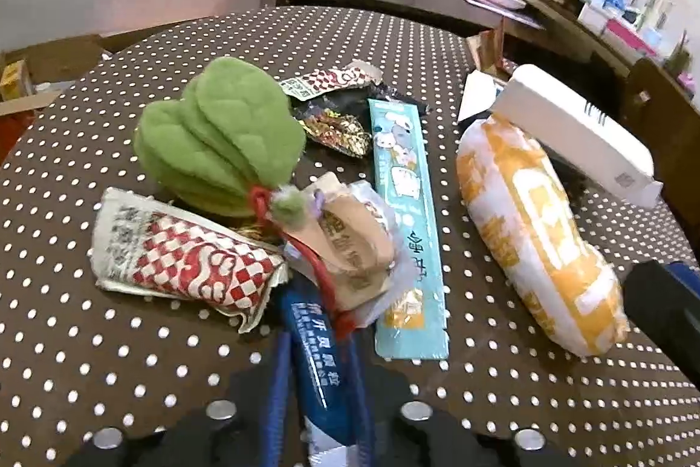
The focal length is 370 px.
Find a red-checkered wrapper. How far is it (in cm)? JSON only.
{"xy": [184, 261], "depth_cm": 12.8}
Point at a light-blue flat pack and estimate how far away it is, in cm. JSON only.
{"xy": [408, 213], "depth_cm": 17.1}
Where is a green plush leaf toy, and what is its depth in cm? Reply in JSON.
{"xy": [220, 140], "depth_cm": 12.8}
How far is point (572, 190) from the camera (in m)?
0.233
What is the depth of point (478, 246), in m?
0.179
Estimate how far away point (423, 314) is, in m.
0.149
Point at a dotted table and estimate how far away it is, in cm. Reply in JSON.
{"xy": [75, 358], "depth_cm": 11.1}
